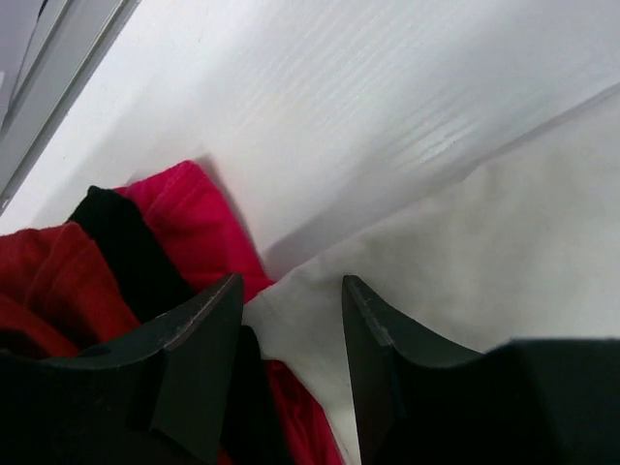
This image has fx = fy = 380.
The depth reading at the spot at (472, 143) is 122 mm.
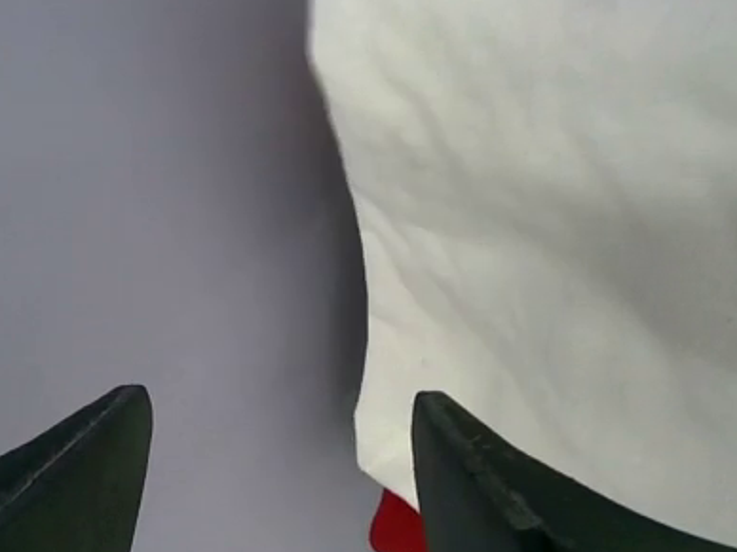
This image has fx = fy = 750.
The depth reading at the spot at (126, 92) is 205 mm.
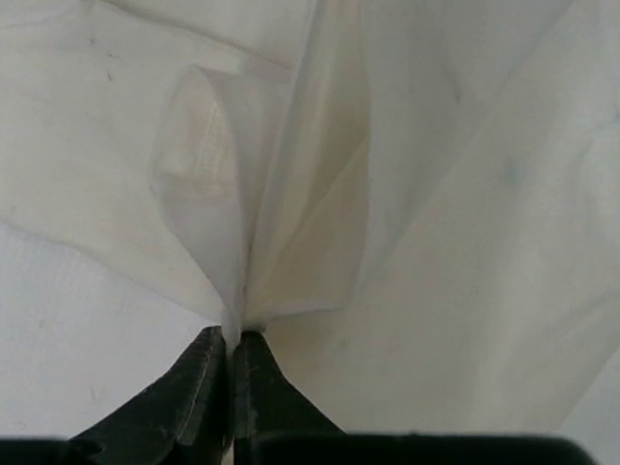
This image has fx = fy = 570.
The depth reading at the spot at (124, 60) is 217 mm.
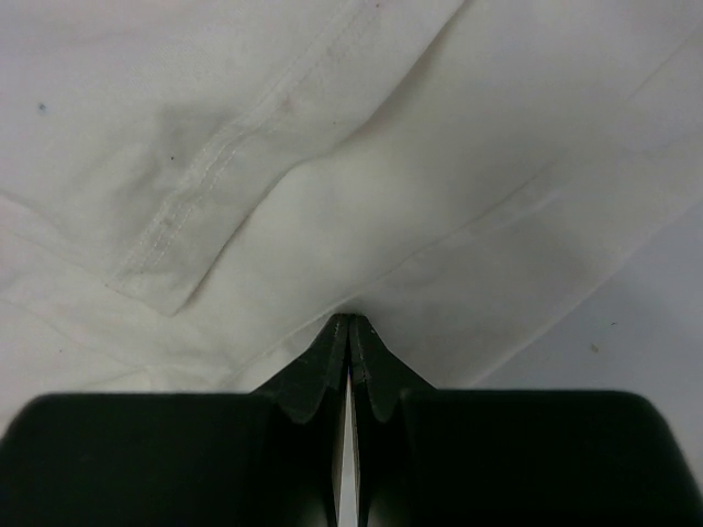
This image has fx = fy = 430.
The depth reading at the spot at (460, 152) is 124 mm.
